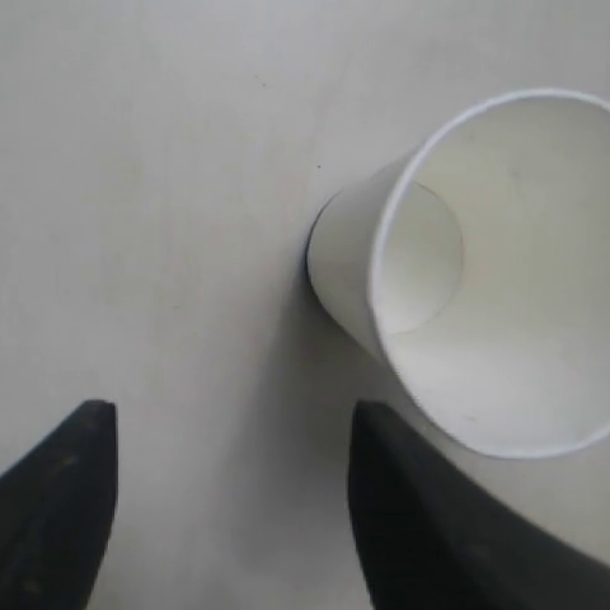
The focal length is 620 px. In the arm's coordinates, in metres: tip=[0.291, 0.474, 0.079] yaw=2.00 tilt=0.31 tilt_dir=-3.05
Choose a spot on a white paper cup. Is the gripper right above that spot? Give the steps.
White paper cup: pixel (484, 266)
Spot straight below the gripper: (206, 357)
Offset right in the picture: about 0.087 m
Offset up in the picture: about 0.033 m
Picture right, in the arm's axes = (cos(yaw), sin(yaw)) = (cos(2.00), sin(2.00)) = (-0.416, 0.909)
Picture up, in the arm's axes = (-sin(yaw), cos(yaw)) = (-0.909, -0.416)
Move = offset right * picture right + offset up * picture up = 0.087 * (-0.416, 0.909) + 0.033 * (-0.909, -0.416) = (-0.066, 0.065) m
Target = tip + move = (0.291, 0.474) + (-0.066, 0.065) = (0.225, 0.539) m
Length of the move = sqrt((-0.066)^2 + 0.065^2) = 0.093 m
Lined up (within 0.02 m)? 0.093 >= 0.02, so no
